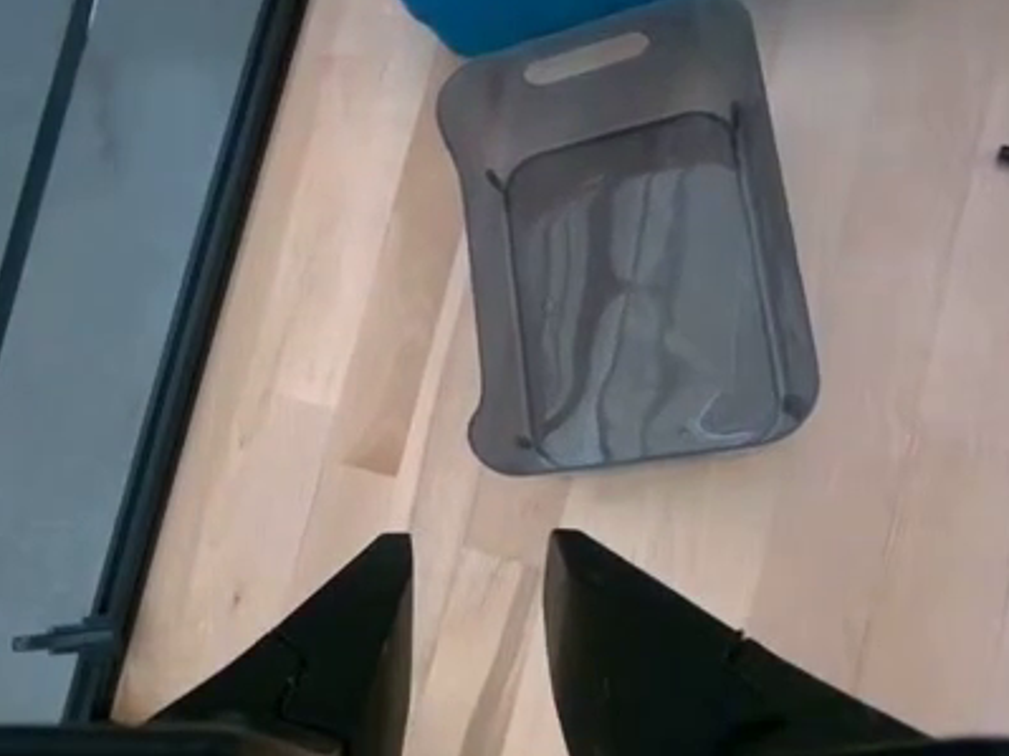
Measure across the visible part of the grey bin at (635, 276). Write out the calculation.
Real span ≈ 20.6 cm
Edges: (592, 25), (651, 458)
Span in the image = sqrt((651 - 592)^2 + (458 - 25)^2) = 437 px
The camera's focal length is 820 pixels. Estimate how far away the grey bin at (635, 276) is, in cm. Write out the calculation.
Distance from the camera = focal length * real span / span in the image = 820 * 20.6 / 437 = 38.7 cm
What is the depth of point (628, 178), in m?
0.426
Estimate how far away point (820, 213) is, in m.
0.386
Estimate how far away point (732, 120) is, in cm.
40.5
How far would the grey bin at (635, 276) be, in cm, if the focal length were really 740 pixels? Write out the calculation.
Distance from the camera = focal length * real span / span in the image = 740 * 20.6 / 437 = 34.9 cm
